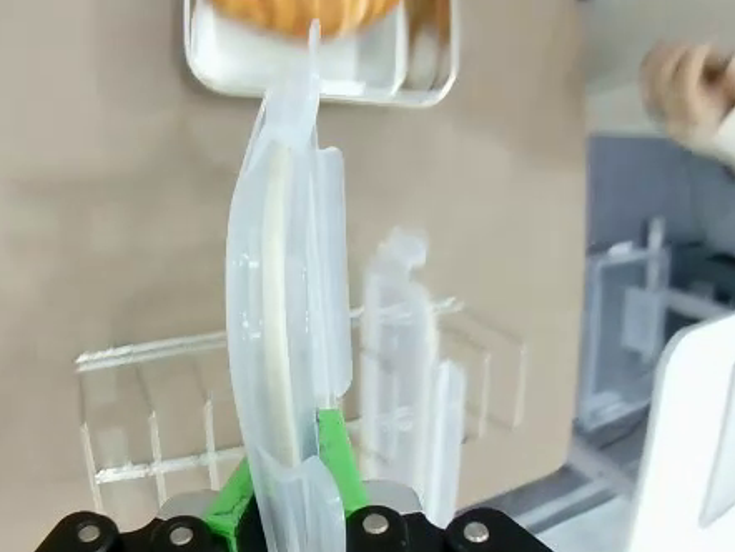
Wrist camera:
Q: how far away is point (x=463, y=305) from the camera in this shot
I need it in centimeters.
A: 50.5 centimeters
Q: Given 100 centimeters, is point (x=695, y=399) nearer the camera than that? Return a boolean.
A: True
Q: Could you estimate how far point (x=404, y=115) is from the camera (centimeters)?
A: 45.1 centimeters
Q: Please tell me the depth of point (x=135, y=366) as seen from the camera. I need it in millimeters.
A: 388 millimeters
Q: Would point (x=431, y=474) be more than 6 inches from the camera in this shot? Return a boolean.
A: True
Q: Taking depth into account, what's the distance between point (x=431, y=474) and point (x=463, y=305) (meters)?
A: 0.214 meters
